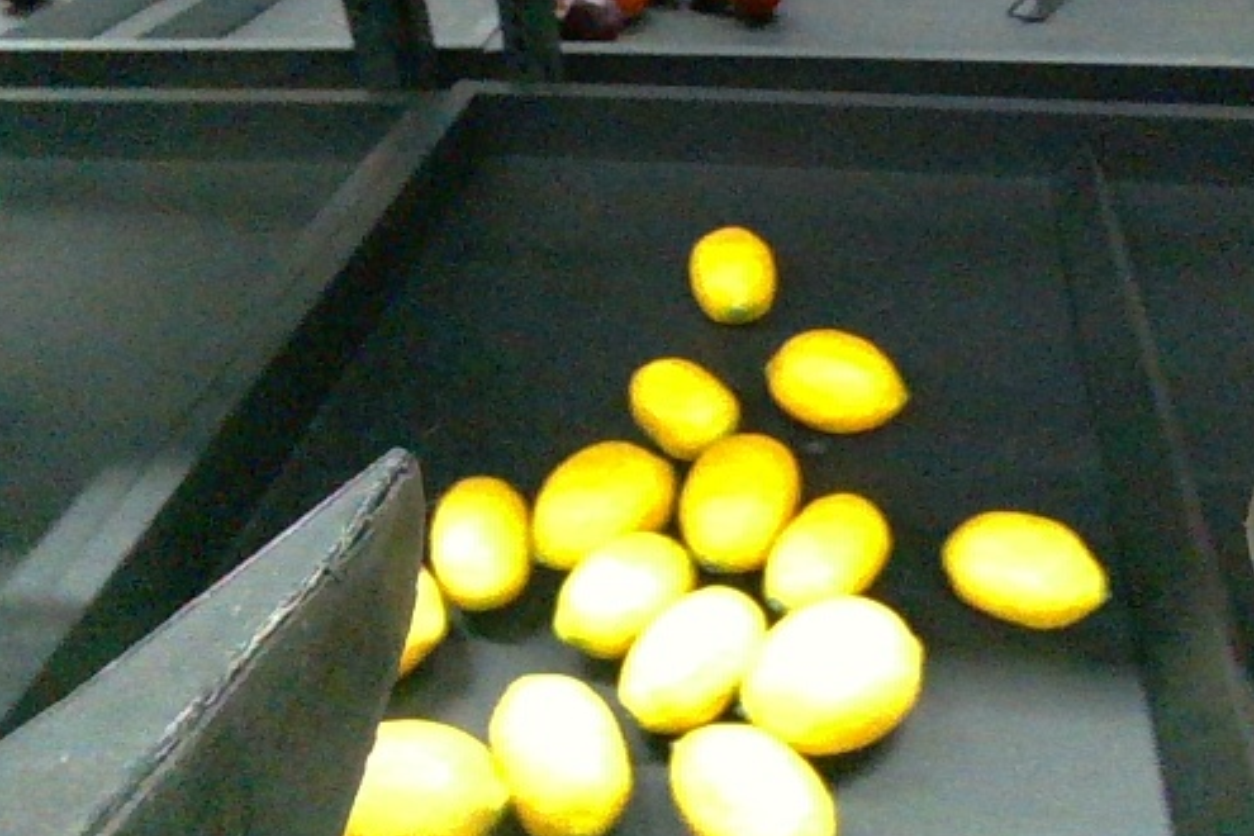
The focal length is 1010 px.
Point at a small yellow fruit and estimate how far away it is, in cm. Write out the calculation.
Location: (1019, 566)
Endpoints: (942, 548), (1107, 590)
Span in pixels = sqrt((1107 - 942)^2 + (590 - 548)^2) = 170 px
Real span: about 8.5 cm
Distance from the camera = focal length * real span / span in pixels = 1010 * 8.5 / 170 = 50.5 cm
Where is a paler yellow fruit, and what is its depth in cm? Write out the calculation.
Location: (591, 773)
Endpoints: (505, 778), (623, 738)
Span in pixels = sqrt((623 - 505)^2 + (778 - 738)^2) = 125 px
Real span: about 5.1 cm
Distance from the camera = focal length * real span / span in pixels = 1010 * 5.1 / 125 = 41.2 cm
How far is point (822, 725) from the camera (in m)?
0.446
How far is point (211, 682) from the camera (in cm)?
6.8
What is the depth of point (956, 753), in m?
0.467
